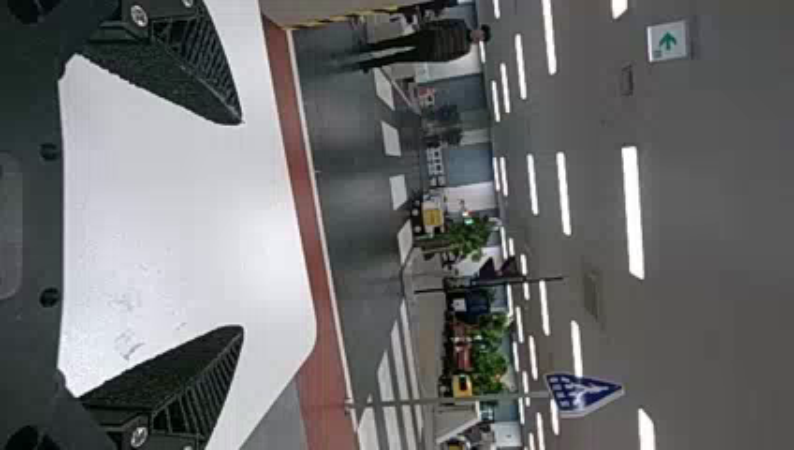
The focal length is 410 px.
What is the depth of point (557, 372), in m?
8.188
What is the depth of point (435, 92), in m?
11.477
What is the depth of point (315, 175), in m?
3.222
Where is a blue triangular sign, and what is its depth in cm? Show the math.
Pixel: (583, 396)
Edge pixels: (551, 395), (622, 395)
Apparent size = 622 - 551 = 71 px
Real size ~ 45.4 cm
Distance = focal length * real size / apparent size = 410 * 45.4 / 71 = 262.2 cm
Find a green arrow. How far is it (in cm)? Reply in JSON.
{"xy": [669, 42], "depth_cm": 264.2}
